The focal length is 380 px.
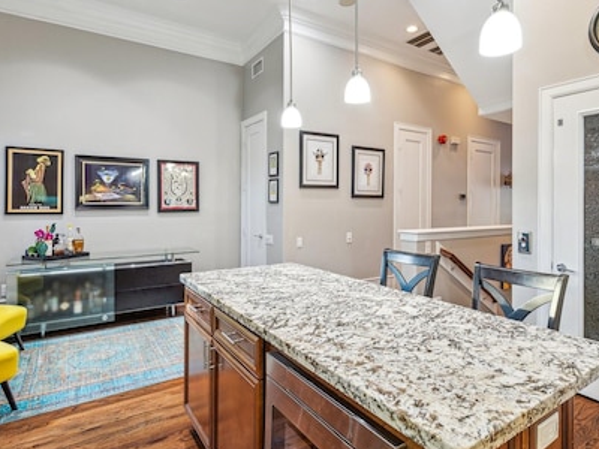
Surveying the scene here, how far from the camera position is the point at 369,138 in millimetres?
4908

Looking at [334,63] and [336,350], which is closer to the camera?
[336,350]

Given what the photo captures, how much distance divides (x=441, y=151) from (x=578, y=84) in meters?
3.25

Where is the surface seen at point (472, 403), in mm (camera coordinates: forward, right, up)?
(868, 398, -405)

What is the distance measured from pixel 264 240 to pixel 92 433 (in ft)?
8.81

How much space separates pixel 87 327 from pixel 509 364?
4.47 metres

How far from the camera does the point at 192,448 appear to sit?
2.29 meters

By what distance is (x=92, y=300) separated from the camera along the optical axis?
168 inches

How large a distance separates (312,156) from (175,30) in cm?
243

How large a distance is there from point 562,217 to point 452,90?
3.84 metres

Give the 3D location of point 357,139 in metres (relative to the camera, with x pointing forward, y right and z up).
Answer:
(4.81, 0.77, 1.12)

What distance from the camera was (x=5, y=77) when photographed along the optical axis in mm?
4077

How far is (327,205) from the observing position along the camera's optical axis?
466 cm

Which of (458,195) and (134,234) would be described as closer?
(134,234)

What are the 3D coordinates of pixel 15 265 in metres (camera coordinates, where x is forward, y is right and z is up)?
(4.00, -2.82, -0.39)

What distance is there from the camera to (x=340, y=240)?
478cm

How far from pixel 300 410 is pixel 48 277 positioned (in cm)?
381

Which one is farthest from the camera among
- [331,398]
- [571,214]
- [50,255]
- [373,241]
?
[373,241]

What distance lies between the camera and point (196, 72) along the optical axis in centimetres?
507

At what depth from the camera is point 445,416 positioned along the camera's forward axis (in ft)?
2.67

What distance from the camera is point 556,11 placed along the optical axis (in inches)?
98.7

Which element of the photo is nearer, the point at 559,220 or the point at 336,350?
the point at 336,350

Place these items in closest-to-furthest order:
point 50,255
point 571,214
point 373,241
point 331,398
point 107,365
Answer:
point 331,398 → point 571,214 → point 107,365 → point 50,255 → point 373,241
